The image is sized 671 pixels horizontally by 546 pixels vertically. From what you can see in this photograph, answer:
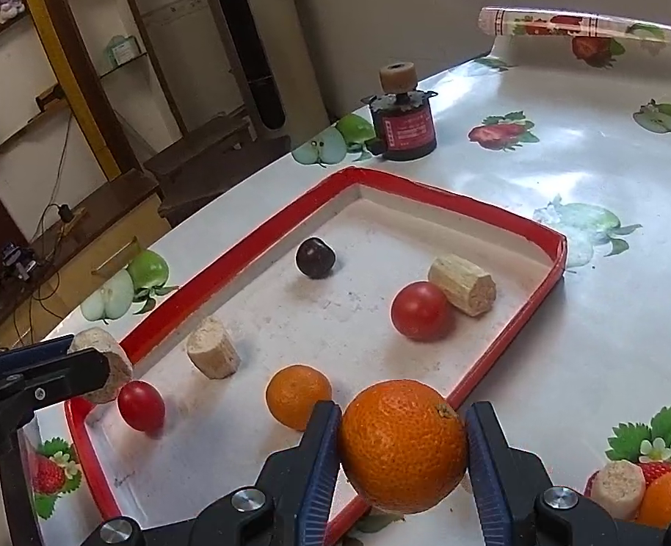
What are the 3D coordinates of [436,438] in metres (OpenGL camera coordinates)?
(0.023, -0.039, -0.101)

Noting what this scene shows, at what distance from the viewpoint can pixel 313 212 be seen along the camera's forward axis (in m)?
0.371

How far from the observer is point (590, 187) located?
320mm

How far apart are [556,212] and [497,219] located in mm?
64

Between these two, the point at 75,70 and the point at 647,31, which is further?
the point at 75,70

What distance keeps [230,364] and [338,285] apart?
92mm

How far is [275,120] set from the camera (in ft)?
6.498

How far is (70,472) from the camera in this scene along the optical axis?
0.256m

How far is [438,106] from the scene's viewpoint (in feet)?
1.643

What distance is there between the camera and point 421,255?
12.32 inches

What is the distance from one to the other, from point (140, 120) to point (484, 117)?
1896 millimetres

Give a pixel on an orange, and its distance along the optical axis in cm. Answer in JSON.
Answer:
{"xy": [404, 446], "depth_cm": 9.9}

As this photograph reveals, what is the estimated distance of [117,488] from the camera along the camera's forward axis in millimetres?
239

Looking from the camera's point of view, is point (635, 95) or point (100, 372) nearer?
point (100, 372)

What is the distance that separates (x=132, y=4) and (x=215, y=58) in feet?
1.777

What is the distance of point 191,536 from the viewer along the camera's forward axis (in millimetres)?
68

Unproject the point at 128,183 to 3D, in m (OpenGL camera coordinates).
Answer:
(-0.945, 0.406, -1.867)
